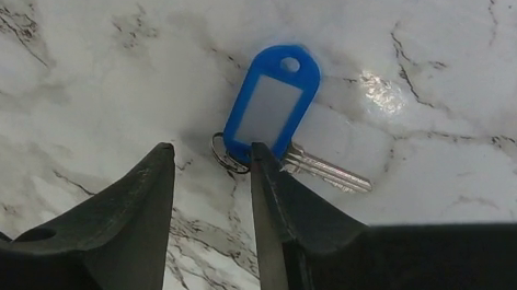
Question: In which direction and by how much should the end effector translate sideways to align with the small blue tag? In cm, please.
Answer: 2.4cm to the right.

Question: How far is the small blue tag from where the picture was taken? In cm, please.
Answer: Looks like 13.8cm.

